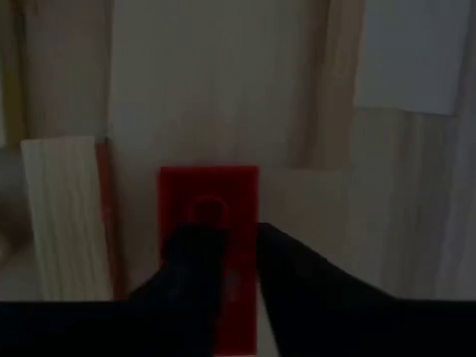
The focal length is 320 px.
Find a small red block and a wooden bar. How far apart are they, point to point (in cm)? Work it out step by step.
Small red block: at (208, 202), depth ≈ 9.8 cm
Wooden bar: at (65, 214), depth ≈ 10.4 cm
Difference in the image plane ≈ 4.6 cm
Depth difference = 10.4 − 9.8 = 0.6 cm
Total distance = √(difference in the image plane² + depth difference²) = √(4.6² + 0.6²) = 4.6 cm
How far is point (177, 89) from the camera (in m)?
0.11
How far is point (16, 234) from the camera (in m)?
0.12
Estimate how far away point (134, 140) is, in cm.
11.5
